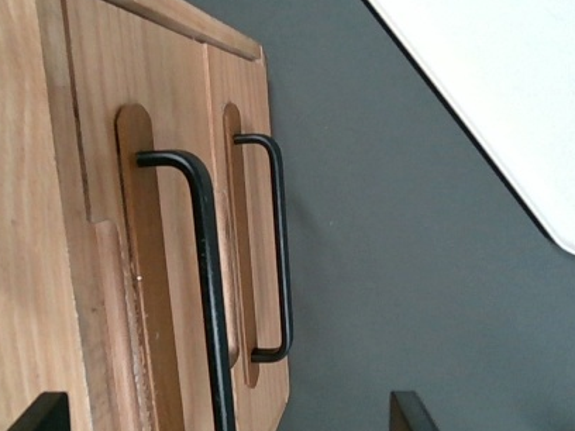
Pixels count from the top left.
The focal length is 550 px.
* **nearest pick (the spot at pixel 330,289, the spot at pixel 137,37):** The spot at pixel 137,37.
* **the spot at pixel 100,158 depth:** 0.216 meters.
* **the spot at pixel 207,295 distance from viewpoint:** 0.243 meters.
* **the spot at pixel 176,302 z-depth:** 0.282 meters.
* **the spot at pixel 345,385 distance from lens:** 0.538 meters.
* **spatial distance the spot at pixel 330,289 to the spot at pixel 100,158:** 0.342 meters.
